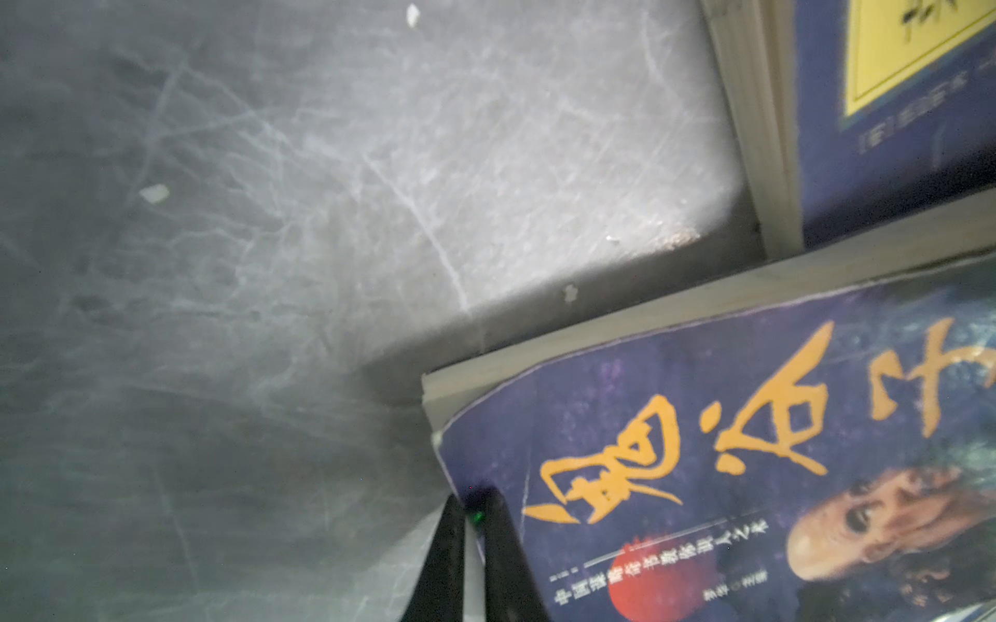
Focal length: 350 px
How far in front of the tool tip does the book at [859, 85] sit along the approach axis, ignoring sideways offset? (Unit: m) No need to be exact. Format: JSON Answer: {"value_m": 0.03}
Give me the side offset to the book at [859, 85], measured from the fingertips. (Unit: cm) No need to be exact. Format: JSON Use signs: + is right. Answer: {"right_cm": 9}
